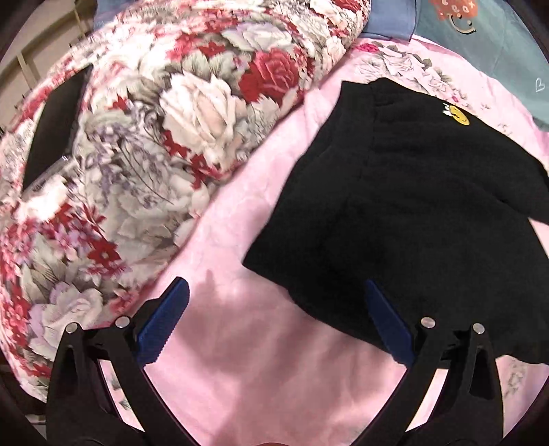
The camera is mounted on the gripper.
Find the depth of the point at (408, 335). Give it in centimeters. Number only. 5.9
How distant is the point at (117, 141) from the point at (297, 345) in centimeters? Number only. 17.2
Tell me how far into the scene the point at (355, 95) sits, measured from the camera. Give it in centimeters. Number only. 20.9
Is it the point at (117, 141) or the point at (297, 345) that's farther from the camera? point at (297, 345)
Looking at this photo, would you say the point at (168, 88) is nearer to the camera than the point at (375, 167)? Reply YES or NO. YES
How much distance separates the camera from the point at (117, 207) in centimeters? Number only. 10.0
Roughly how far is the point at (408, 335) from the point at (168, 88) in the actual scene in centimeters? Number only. 18.6
